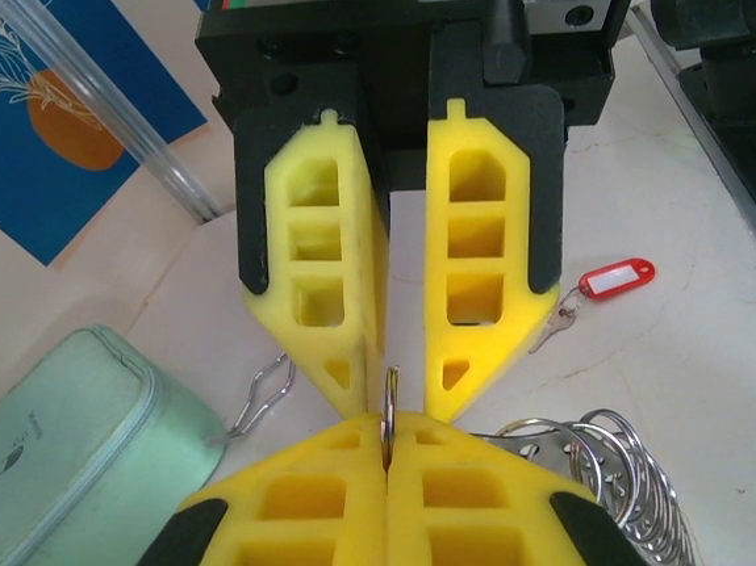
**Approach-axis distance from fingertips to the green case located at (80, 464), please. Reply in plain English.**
The approach depth from the fingertips to the green case located at (80, 464) is about 181 mm.

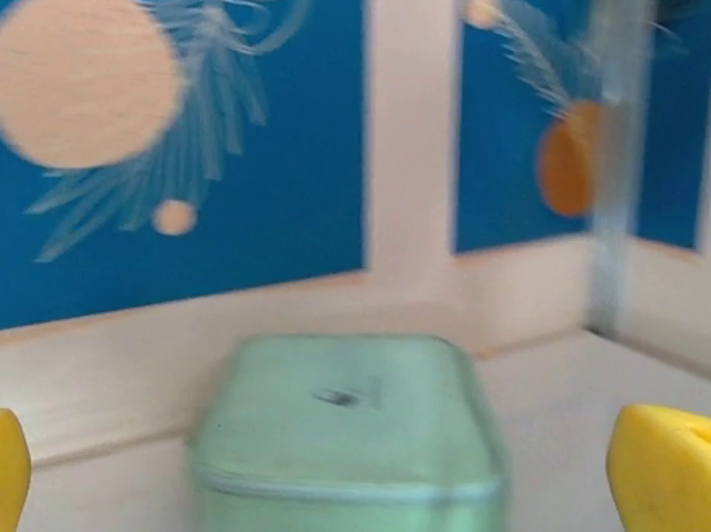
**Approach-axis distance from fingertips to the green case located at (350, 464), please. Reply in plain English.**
The approach depth from the fingertips to the green case located at (350, 464) is about 245 mm.

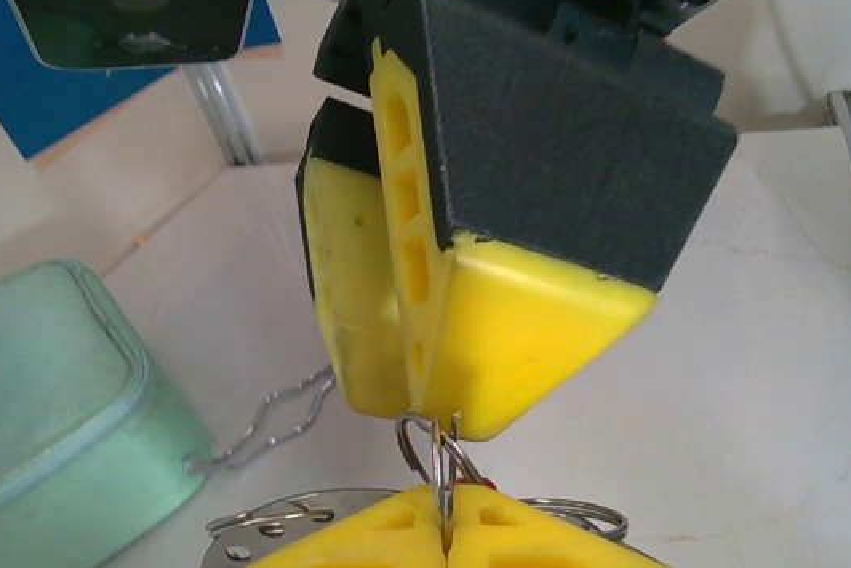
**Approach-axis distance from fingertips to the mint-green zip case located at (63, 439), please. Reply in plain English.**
The approach depth from the fingertips to the mint-green zip case located at (63, 439) is about 189 mm.

